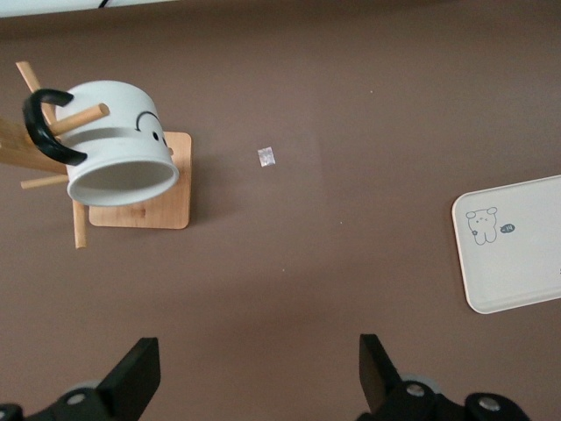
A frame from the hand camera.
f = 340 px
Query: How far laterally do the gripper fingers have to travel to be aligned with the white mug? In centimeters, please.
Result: Probably 12.8 centimetres left.
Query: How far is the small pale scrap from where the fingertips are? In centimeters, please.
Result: 44.9 centimetres from the fingertips.
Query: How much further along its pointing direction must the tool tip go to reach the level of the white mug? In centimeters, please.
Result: I'd say 12.4 centimetres.
